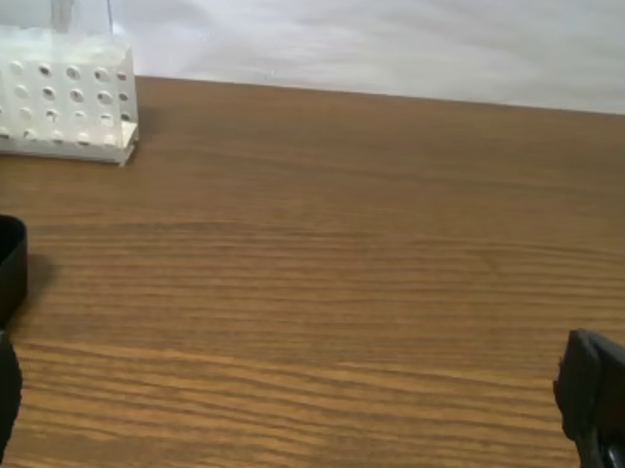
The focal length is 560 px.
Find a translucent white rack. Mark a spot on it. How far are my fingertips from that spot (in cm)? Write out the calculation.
Where the fingertips would meet: pixel (287, 363), depth ~ 9.9 cm
Translucent white rack: pixel (21, 91), depth ~ 44.1 cm
Forward = object depth - fingertip depth = 44.1 - 9.9 = 34.2 cm
Right of the fingertips ~ -20.9 cm
Down from the fingertips ~ -11.0 cm
Straight-line distance = sqrt(forward**2 + right**2 + down**2) = sqrt(34.2**2 + (-20.9)**2 + (-11.0)**2) = 41.6 cm
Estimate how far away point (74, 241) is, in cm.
38.3
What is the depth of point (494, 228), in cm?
43.2
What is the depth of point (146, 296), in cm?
34.4
